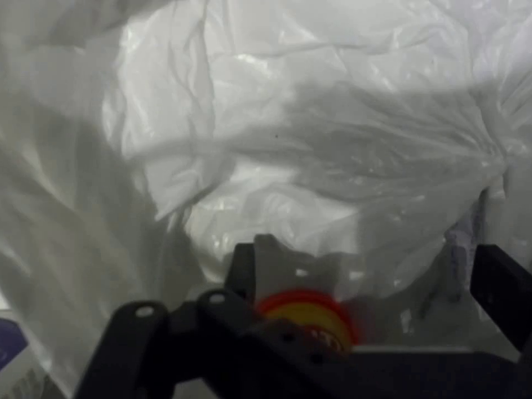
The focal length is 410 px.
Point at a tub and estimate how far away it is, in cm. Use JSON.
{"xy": [309, 315], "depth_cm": 16.4}
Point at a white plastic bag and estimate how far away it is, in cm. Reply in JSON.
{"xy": [287, 161], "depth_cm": 16.4}
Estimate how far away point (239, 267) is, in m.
0.134
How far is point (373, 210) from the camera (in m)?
0.171
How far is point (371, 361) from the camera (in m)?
0.089
